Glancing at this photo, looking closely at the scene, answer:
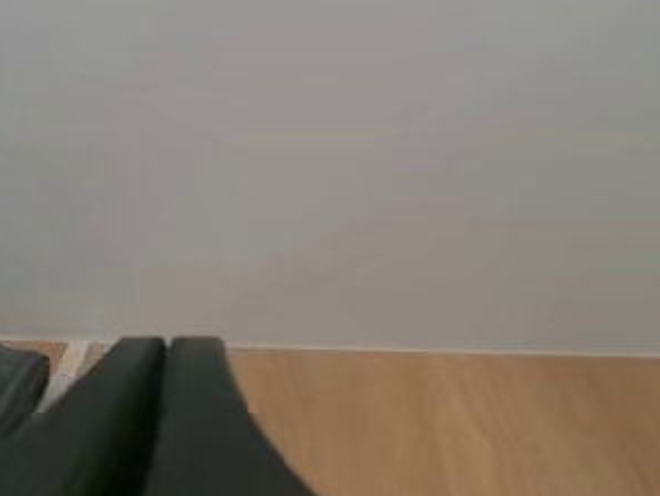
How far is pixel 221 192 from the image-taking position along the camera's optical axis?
0.474 meters

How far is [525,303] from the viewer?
50.3 cm

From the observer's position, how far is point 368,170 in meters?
0.468

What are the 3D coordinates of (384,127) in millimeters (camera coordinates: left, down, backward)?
(-28, -64, -457)

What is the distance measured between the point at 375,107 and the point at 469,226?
8.6 centimetres

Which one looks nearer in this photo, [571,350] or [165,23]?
[165,23]

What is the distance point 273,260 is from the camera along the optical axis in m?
0.492

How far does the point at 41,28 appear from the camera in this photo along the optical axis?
430 millimetres

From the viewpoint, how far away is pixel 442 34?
1.424 ft

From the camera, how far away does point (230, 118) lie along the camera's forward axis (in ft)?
1.489

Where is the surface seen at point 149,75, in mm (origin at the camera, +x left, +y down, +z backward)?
(94, -90, -442)

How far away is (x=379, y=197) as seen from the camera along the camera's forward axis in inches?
18.70

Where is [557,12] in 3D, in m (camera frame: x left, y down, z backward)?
(-0.111, -0.116, -0.429)

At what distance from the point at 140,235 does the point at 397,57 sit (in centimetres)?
17.2

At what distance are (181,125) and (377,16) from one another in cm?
11.7

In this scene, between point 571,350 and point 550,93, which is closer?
point 550,93

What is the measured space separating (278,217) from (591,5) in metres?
0.194

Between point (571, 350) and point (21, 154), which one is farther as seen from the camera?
point (571, 350)

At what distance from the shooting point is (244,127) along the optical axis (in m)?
0.456

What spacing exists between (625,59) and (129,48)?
0.820 ft

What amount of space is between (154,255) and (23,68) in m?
0.126
